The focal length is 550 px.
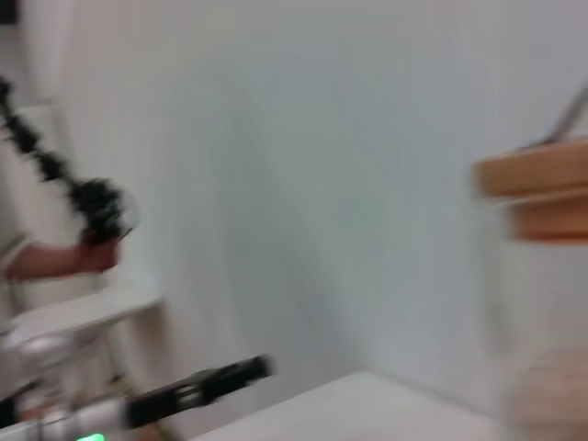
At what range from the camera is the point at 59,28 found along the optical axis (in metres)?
2.299

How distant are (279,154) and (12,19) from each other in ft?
8.520

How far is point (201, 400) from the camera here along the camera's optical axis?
0.533 meters

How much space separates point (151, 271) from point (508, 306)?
1612 millimetres

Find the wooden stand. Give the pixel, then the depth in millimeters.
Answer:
(538, 187), 209 millimeters

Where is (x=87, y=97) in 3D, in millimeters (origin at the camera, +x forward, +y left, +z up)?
(2240, 849, 496)

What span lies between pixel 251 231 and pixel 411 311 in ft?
1.647

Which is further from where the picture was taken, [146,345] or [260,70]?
[146,345]

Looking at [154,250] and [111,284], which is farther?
[111,284]

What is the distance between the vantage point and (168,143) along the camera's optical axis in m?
1.560

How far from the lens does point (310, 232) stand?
100.1 centimetres

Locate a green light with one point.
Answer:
(91, 438)

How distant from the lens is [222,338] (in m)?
1.535

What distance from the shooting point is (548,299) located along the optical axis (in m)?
0.609

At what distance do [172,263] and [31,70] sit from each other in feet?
5.962

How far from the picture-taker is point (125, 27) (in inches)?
65.18

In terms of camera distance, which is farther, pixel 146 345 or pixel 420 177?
pixel 146 345

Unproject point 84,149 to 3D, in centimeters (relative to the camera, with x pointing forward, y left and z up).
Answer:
(248.0, 95.3, 32.2)

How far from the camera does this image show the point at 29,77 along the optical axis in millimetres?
3016
